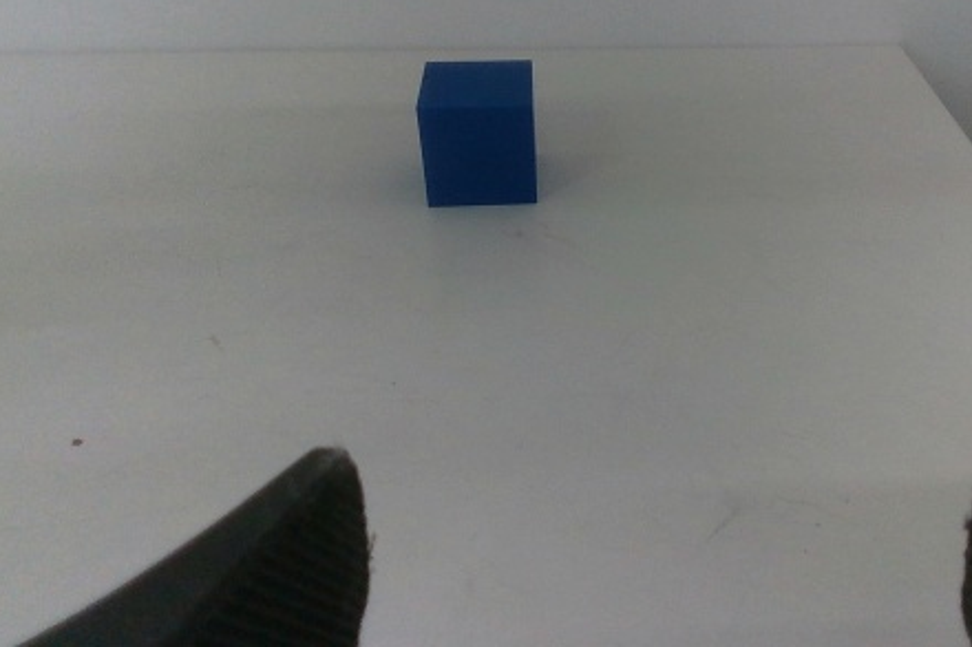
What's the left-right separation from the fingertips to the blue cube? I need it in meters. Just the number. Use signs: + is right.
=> -0.069
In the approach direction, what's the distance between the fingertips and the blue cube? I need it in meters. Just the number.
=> 0.339
